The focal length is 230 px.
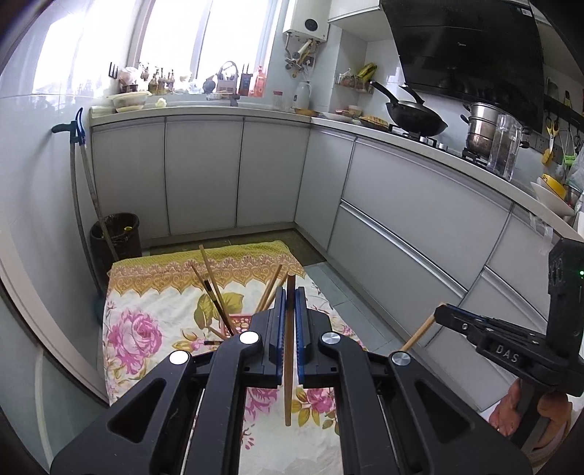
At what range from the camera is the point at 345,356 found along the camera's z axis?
0.215ft

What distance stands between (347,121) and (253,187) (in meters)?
0.767

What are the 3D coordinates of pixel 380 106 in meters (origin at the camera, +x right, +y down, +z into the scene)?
(0.635, -0.945, 1.321)

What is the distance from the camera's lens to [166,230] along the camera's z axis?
1.119m

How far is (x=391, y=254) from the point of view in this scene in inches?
33.88

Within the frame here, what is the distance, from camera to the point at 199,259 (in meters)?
0.658

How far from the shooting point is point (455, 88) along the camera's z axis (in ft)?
2.503

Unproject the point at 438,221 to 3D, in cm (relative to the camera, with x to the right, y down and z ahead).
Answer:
(50.1, -5.8, 65.2)

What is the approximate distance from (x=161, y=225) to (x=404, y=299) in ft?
4.097

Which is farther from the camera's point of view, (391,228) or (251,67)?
(251,67)

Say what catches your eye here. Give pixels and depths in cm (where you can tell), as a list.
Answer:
- wok (416, 119): 80.5 cm
- dark waste bin (116, 234)
- wooden chopstick (288, 350)
- kitchen counter (204, 111): 89.0 cm

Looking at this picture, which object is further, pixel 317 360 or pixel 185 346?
pixel 185 346

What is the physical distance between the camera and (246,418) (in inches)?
12.17

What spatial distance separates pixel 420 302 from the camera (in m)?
0.744

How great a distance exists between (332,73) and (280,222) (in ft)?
3.860

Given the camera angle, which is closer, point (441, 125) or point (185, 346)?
point (185, 346)

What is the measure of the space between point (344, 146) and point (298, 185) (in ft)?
1.497

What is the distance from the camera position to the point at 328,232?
1219mm
